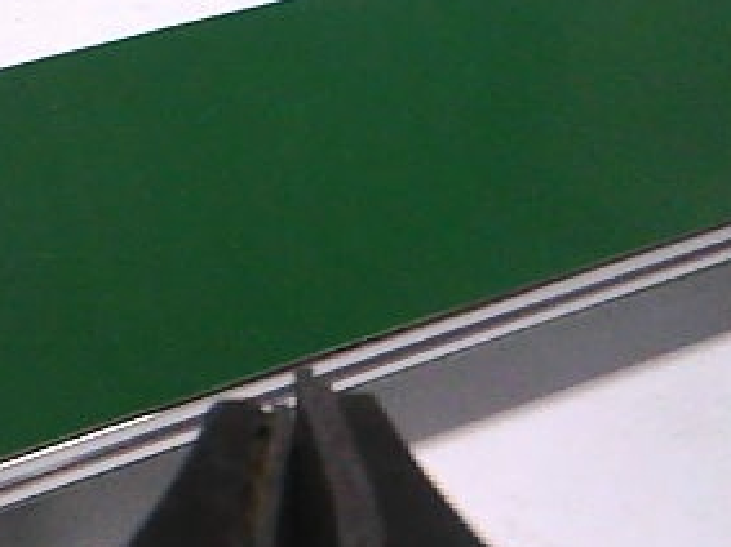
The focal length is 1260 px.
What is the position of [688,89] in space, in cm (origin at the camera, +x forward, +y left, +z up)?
(44.2, -11.1, 6.4)

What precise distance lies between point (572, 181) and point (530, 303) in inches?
1.86

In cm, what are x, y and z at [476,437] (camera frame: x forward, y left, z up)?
(43.2, -3.7, -5.5)

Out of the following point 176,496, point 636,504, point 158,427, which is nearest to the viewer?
point 176,496

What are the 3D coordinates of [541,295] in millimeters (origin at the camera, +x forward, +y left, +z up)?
(388, -53, -6)

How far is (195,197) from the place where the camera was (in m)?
0.396

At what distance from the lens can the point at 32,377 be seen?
0.352m

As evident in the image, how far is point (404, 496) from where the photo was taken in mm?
99

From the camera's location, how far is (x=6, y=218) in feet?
1.262

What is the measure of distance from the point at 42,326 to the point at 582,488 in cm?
18.2

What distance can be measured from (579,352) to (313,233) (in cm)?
11.8

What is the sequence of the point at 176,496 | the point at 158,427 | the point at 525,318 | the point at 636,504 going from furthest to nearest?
the point at 636,504 > the point at 525,318 > the point at 158,427 > the point at 176,496

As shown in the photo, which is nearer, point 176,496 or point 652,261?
point 176,496

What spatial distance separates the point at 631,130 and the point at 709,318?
0.082 meters

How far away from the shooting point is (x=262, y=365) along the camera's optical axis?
1.184ft

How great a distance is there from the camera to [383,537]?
0.092 meters

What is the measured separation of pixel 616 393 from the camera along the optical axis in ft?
1.464

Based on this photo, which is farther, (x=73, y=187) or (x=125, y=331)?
(x=73, y=187)

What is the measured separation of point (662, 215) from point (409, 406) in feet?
0.342

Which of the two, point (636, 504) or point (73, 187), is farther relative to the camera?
point (636, 504)

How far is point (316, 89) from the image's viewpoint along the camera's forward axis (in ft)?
1.406

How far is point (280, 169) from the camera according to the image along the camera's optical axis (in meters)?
0.406
